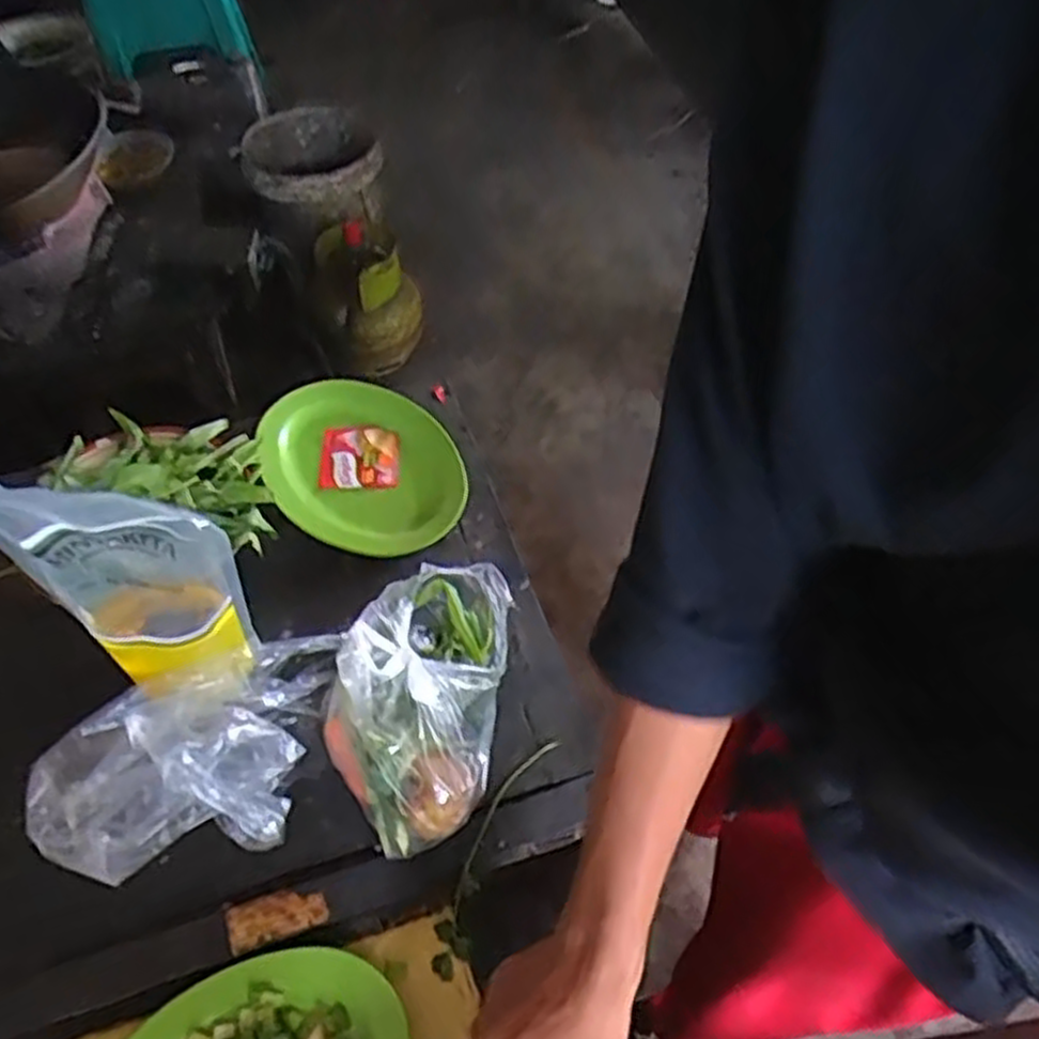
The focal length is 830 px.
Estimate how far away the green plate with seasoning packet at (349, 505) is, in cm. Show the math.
Opposite edges: (258, 468), (466, 468)
Real size ≈ 20.8 cm
Size in pixels = 466 - 258 = 208 px
Depth = focal length * real size / size in pixels = 830 * 20.8 / 208 = 83.0 cm
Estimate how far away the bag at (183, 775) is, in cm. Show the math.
Opposite edges: (30, 840), (341, 638)
Real size ≈ 27.7 cm
Size in pixels = sqrt((341 - 30)^2 + (840 - 638)^2) = 371 px
Depth = focal length * real size / size in pixels = 830 * 27.7 / 371 = 62.0 cm
